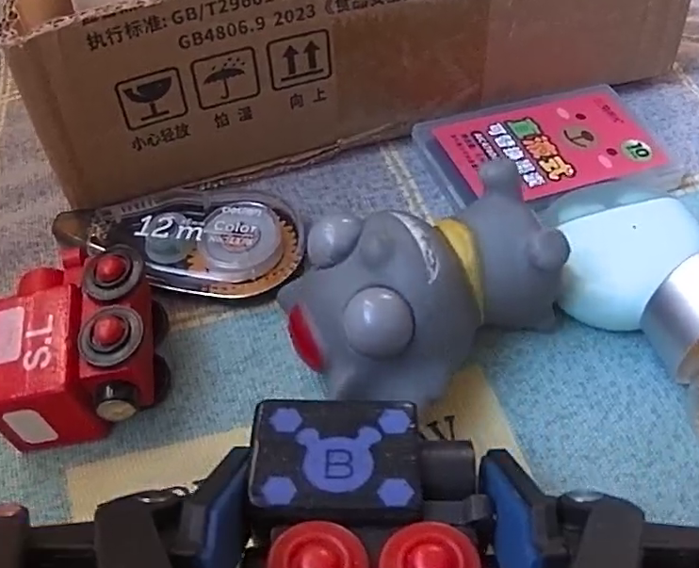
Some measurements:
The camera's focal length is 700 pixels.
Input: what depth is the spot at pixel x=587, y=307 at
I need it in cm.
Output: It's roughly 19.3cm from the lens.
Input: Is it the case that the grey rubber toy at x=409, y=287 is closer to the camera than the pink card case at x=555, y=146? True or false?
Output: true
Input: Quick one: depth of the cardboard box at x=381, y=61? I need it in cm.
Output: Close to 22.6cm.
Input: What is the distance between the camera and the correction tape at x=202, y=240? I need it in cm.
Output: It's about 21.5cm away.
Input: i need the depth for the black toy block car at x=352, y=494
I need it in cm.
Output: Somewhere near 12.8cm.
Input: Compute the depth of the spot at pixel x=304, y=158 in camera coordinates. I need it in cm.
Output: 24.7cm or so.
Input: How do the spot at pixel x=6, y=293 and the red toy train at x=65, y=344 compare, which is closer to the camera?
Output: Closer: the red toy train at x=65, y=344
